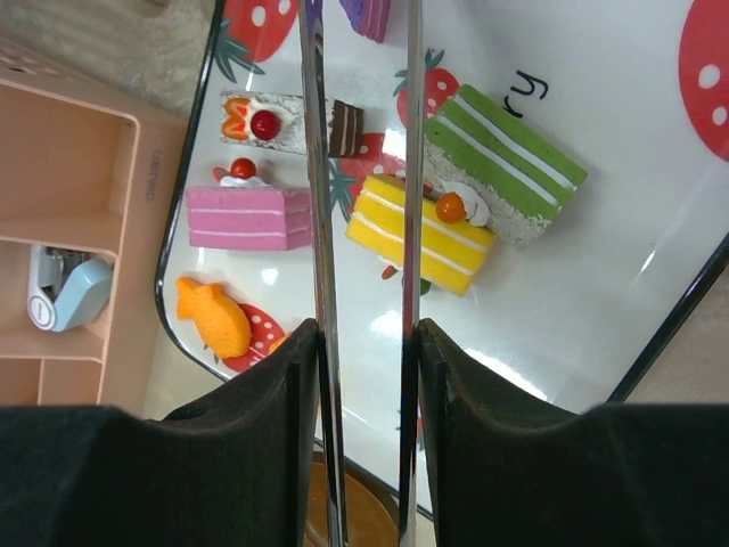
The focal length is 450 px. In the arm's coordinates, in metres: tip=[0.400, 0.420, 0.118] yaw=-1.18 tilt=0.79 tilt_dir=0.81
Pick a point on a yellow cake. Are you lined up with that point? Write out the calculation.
Yellow cake: pixel (457, 247)
Spot straight below the gripper: (430, 284)
Offset right in the picture ≈ 0.016 m
Offset up in the picture ≈ 0.020 m
Picture right, in the arm's axes = (cos(yaw), sin(yaw)) = (cos(-1.18), sin(-1.18)) = (0.381, -0.925)
Picture up, in the arm's axes = (-sin(yaw), cos(yaw)) = (0.925, 0.381)
Move = offset right * picture right + offset up * picture up = 0.016 * (0.381, -0.925) + 0.020 * (0.925, 0.381) = (0.025, -0.007) m
New position = tip + move = (0.400, 0.420) + (0.025, -0.007) = (0.425, 0.413) m
Distance to move = sqrt(0.025^2 + (-0.007)^2) = 0.026 m
Lined up (within 0.02 m)? 0.026 >= 0.02, so no
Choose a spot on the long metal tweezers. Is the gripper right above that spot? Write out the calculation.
Long metal tweezers: pixel (330, 393)
Spot straight below the gripper: (430, 284)
Offset right in the picture ≈ -0.001 m
Offset up in the picture ≈ -0.013 m
Picture right, in the arm's axes = (cos(yaw), sin(yaw)) = (cos(-1.18), sin(-1.18)) = (0.381, -0.925)
Picture up, in the arm's axes = (-sin(yaw), cos(yaw)) = (0.925, 0.381)
Move = offset right * picture right + offset up * picture up = -0.001 * (0.381, -0.925) + (-0.013) * (0.925, 0.381) = (-0.012, -0.004) m
New position = tip + move = (0.400, 0.420) + (-0.012, -0.004) = (0.388, 0.416) m
Distance to move = sqrt((-0.012)^2 + (-0.004)^2) = 0.013 m
Lined up (within 0.02 m)? 0.013 < 0.02, so yes
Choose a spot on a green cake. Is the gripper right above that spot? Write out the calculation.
Green cake: pixel (480, 147)
Spot straight below the gripper: (430, 284)
Offset right in the picture ≈ 0.026 m
Offset up in the picture ≈ 0.062 m
Picture right, in the arm's axes = (cos(yaw), sin(yaw)) = (cos(-1.18), sin(-1.18)) = (0.381, -0.925)
Picture up, in the arm's axes = (-sin(yaw), cos(yaw)) = (0.925, 0.381)
Move = offset right * picture right + offset up * picture up = 0.026 * (0.381, -0.925) + 0.062 * (0.925, 0.381) = (0.067, 0.000) m
New position = tip + move = (0.400, 0.420) + (0.067, 0.000) = (0.467, 0.420) m
Distance to move = sqrt(0.067^2 + 0.000^2) = 0.067 m
Lined up (within 0.02 m)? 0.067 >= 0.02, so no
